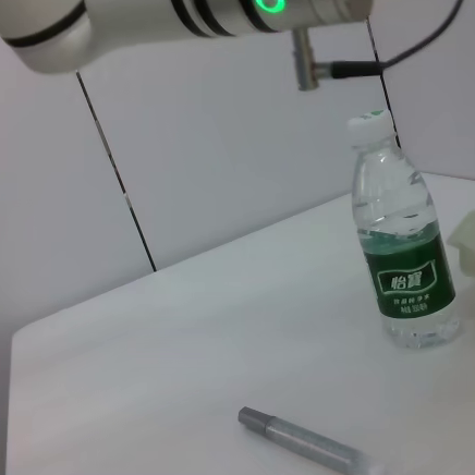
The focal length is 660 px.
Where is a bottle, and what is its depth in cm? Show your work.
Position in the image: (396, 216)
Edge pixels: (371, 114), (426, 347)
Size in pixels = √((426 − 371)² + (347 − 114)²) = 239 px
Real size ≈ 18.0 cm
Distance = focal length × real size ÷ size in pixels = 660 × 18.0 ÷ 239 = 49.7 cm
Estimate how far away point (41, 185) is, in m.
0.843
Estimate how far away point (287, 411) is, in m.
0.477
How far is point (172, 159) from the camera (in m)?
0.900
